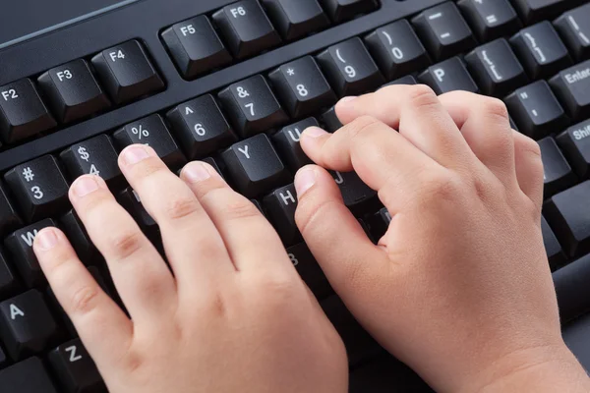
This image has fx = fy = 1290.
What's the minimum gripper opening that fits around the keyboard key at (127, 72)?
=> about 1.9cm
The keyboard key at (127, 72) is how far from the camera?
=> about 42.5cm
